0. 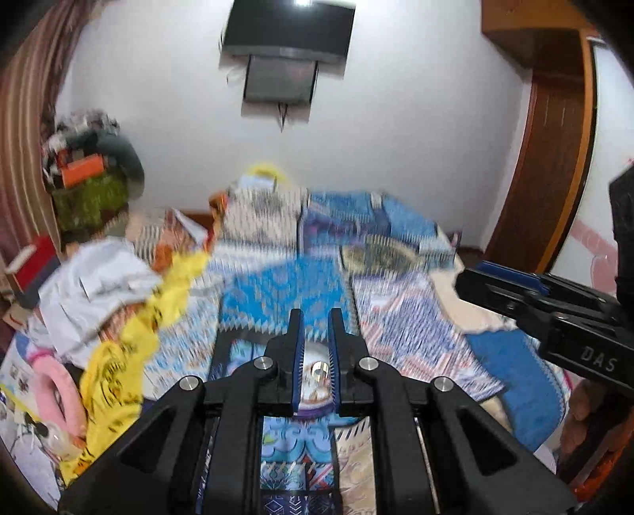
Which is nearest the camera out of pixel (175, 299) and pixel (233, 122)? pixel (175, 299)
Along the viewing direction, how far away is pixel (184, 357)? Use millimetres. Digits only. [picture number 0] 296
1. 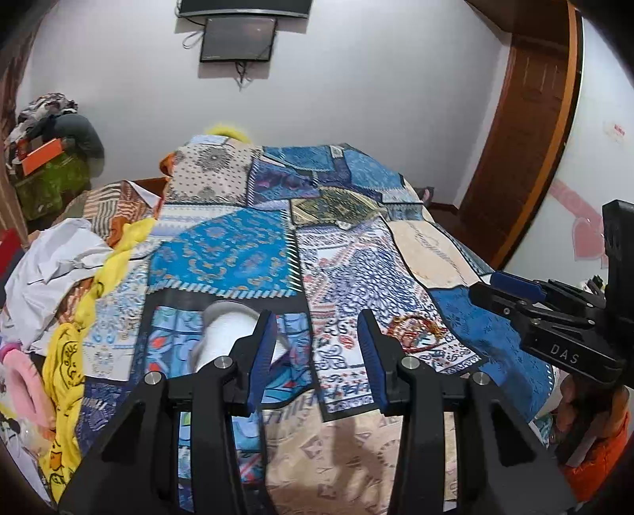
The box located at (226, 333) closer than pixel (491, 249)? Yes.
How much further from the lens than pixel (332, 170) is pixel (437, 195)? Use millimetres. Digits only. 1252
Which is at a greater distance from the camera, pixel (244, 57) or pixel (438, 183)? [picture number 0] pixel (438, 183)
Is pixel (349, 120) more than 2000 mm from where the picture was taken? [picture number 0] No.
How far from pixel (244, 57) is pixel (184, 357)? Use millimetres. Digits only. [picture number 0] 1542
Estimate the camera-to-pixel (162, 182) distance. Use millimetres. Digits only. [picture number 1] 788
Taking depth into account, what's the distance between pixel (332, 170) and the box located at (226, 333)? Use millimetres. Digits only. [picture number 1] 690
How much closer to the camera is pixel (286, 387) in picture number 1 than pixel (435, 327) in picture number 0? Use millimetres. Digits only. 124
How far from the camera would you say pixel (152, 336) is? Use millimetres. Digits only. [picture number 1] 218
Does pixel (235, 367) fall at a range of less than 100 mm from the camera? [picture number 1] Yes.
